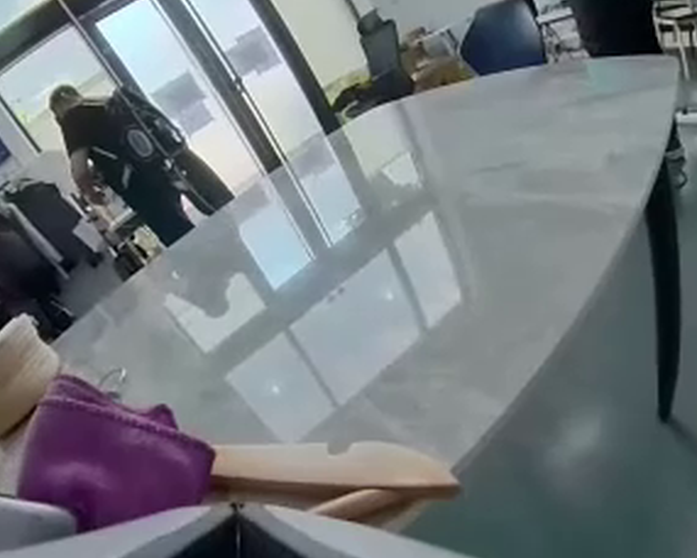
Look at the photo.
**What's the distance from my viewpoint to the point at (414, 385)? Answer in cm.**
18 cm.

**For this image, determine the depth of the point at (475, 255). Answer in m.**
0.25 m.

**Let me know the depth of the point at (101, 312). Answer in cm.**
55 cm.

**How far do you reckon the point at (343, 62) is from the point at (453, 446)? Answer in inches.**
176 in.

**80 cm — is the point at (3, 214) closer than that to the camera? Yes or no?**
No.

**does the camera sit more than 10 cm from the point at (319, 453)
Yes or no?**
Yes.

